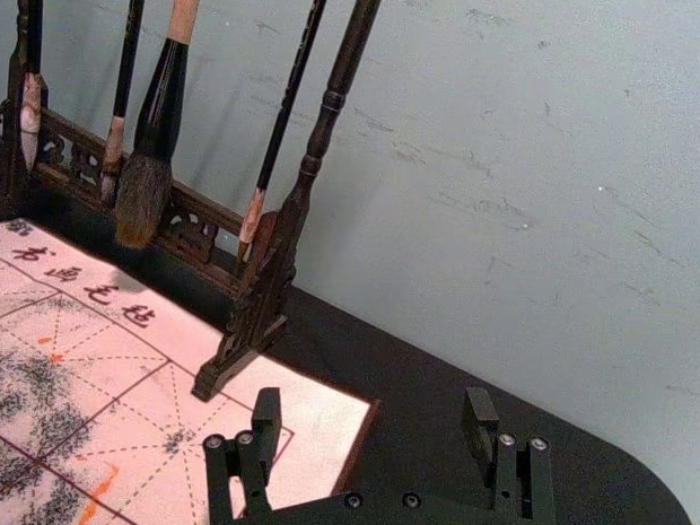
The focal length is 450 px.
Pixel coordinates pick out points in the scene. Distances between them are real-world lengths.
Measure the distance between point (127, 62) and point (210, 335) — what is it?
19.8cm

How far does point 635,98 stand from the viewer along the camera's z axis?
12.64 inches

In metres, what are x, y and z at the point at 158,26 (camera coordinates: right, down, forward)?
(-0.180, -0.223, 0.416)

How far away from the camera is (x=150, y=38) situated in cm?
42.1

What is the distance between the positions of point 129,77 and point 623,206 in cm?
37.3

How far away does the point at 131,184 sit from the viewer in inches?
11.34

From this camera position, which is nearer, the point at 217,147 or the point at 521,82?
the point at 521,82

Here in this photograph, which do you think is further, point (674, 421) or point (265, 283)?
point (674, 421)

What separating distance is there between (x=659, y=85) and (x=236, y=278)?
0.333 meters

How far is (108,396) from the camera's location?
0.880ft

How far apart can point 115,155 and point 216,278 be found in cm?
11.1

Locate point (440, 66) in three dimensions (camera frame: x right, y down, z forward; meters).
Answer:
(0.072, -0.157, 0.352)

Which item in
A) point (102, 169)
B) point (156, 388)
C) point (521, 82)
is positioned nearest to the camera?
point (156, 388)

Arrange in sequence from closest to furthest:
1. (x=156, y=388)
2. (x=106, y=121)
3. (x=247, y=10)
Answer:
(x=156, y=388) → (x=247, y=10) → (x=106, y=121)

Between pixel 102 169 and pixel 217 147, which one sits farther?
pixel 217 147

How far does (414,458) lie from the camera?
0.308 m

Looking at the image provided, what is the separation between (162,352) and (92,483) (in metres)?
0.101

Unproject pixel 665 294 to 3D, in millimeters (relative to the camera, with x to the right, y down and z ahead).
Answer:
(256, 26, 356)

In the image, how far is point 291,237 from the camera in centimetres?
28.6

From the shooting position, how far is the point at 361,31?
0.774ft

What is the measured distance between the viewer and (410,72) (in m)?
0.361

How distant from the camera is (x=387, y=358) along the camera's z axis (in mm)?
397

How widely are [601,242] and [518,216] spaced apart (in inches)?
2.67
